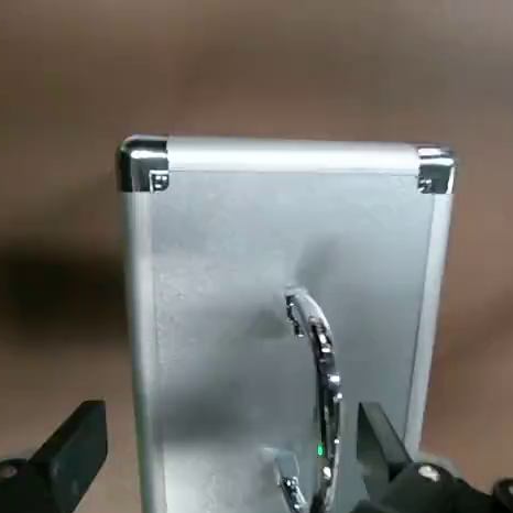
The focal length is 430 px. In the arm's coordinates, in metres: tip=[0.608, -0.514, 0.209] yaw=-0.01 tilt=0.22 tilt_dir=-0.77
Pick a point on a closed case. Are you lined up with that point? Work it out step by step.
Closed case: at (222, 330)
Where the gripper would land: (224, 346)
Gap right in the picture ≈ -0.001 m
Gap up in the picture ≈ 0.008 m
Picture right, in the arm's axes = (cos(yaw), sin(yaw)) = (cos(-0.01), sin(-0.01)) = (1.000, -0.010)
Picture up, in the arm's axes = (-sin(yaw), cos(yaw)) = (0.010, 1.000)
Move = gap right · picture right + gap up · picture up = -0.001 · (1.000, -0.010) + 0.008 · (0.010, 1.000) = (-0.001, 0.008) m
New position = tip + move = (0.608, -0.514) + (-0.001, 0.008) = (0.607, -0.506) m
Distance to move = √((-0.001)² + 0.008²) = 0.008 m
Lined up (within 0.02 m)? 0.008 < 0.02, so yes
